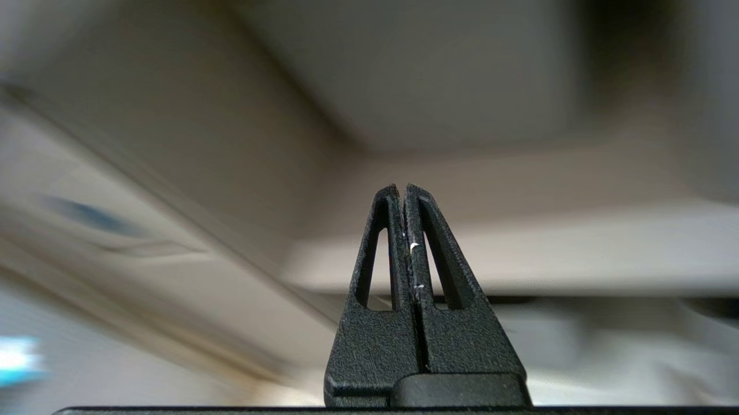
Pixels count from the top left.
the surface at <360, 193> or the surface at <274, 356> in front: The surface at <360, 193>.
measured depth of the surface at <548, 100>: 389 millimetres.
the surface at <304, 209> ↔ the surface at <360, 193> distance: 98 millimetres.
